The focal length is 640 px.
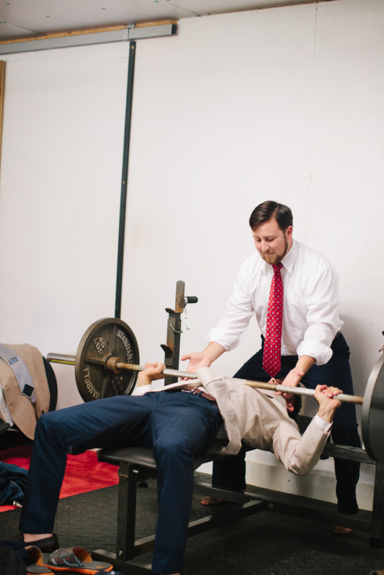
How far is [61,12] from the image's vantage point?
4.39m

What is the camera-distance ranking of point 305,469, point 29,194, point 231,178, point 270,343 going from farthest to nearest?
point 29,194 > point 231,178 > point 270,343 > point 305,469

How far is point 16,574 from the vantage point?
90.6 inches

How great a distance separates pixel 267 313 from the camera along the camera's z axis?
3.36 m

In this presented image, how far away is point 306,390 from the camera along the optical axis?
8.71ft

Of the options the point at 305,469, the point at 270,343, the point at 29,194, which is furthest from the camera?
the point at 29,194

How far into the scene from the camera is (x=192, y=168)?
13.7 feet

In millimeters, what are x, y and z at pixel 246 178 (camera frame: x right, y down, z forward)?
(336, -669, 3962)

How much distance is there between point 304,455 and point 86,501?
1444 millimetres

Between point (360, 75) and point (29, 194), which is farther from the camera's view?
point (29, 194)

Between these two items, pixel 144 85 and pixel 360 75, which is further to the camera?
pixel 144 85

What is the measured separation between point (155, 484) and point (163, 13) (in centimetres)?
298

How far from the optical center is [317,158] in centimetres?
371

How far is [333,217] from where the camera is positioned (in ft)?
12.0

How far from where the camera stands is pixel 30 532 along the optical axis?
2577mm

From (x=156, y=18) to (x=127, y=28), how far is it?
0.26 metres

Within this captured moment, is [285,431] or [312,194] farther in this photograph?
[312,194]

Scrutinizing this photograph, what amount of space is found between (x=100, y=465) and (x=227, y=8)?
300cm

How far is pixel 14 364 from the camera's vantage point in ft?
14.0

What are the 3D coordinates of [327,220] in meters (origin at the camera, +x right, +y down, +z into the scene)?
(0.77, -0.38, 3.67)

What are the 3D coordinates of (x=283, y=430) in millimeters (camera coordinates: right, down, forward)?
(402, 628, 2801)

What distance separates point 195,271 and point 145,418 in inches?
62.3

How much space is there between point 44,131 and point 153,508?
9.58 ft
